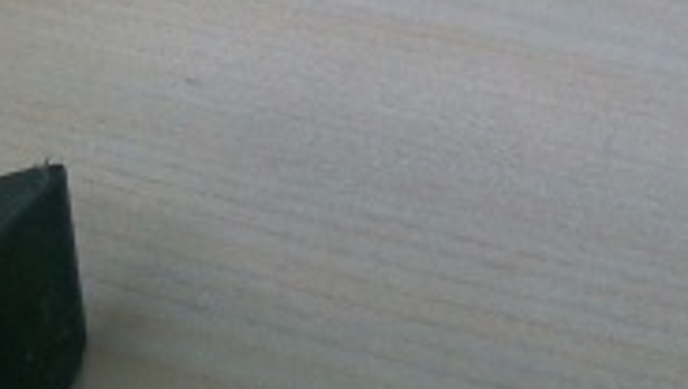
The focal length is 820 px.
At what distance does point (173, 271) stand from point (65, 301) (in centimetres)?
2.4

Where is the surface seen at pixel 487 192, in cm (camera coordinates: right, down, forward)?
(1.9, 0.0, 10.7)

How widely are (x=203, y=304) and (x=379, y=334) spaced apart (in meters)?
0.022

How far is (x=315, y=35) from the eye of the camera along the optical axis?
119mm

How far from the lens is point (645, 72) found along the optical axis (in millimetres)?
113

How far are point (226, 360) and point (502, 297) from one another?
35 mm

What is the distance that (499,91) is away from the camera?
11.3 cm

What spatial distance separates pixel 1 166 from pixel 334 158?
45 millimetres

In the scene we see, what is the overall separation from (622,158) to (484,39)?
2.6 centimetres

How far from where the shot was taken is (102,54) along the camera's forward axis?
11.9 centimetres

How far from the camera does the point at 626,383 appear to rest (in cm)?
9.7

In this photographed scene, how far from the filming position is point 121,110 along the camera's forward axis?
11.5 centimetres

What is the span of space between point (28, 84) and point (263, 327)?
1.98 inches

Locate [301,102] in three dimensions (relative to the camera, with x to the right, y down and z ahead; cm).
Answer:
(-0.6, -1.3, 11.4)

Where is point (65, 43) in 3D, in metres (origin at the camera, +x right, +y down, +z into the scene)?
(-0.041, -0.022, 0.120)

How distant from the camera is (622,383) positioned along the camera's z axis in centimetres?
9.7

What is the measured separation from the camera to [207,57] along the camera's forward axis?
11.8 centimetres

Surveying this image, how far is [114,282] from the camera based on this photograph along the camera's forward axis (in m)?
0.105
